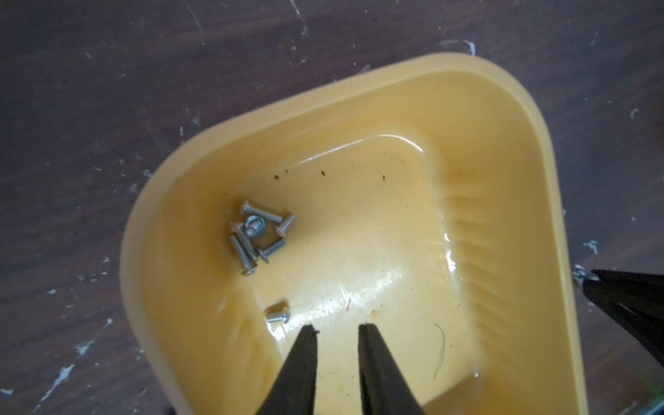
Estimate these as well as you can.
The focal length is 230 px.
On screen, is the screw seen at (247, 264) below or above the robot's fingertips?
above
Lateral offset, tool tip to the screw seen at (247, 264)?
left by 2.0 inches
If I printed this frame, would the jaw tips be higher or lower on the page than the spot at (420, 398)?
higher
